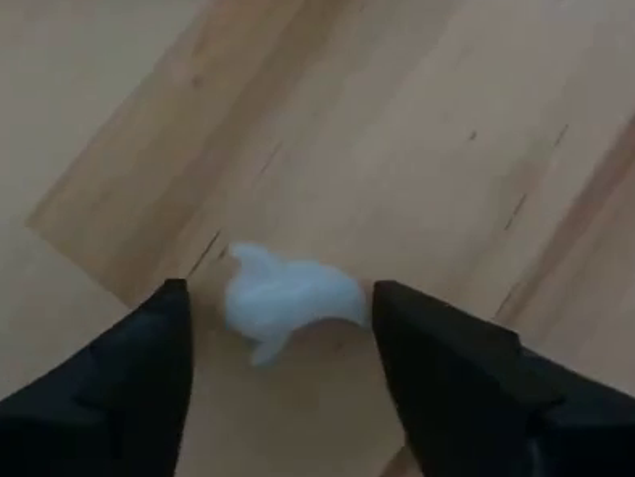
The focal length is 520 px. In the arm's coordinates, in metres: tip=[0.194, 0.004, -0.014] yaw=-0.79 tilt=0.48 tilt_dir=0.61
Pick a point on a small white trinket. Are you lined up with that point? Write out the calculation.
Small white trinket: pixel (281, 305)
Going straight down, the gripper lands at: (293, 303)
Offset right in the picture ≈ -0.003 m
Offset up in the picture ≈ 0.000 m
Picture right, in the arm's axes = (cos(yaw), sin(yaw)) = (cos(-0.79), sin(-0.79)) = (0.704, -0.710)
Picture up, in the arm's axes = (-sin(yaw), cos(yaw)) = (0.710, 0.704)
Move = offset right × picture right + offset up × picture up = -0.003 × (0.704, -0.710) + 0.000 × (0.710, 0.704) = (-0.002, 0.002) m
Goal = tip + move = (0.194, 0.004) + (-0.002, 0.002) = (0.192, 0.006) m
Length of the move = √((-0.002)² + 0.002²) = 0.003 m
Lined up (within 0.02 m)? 0.003 < 0.02, so yes
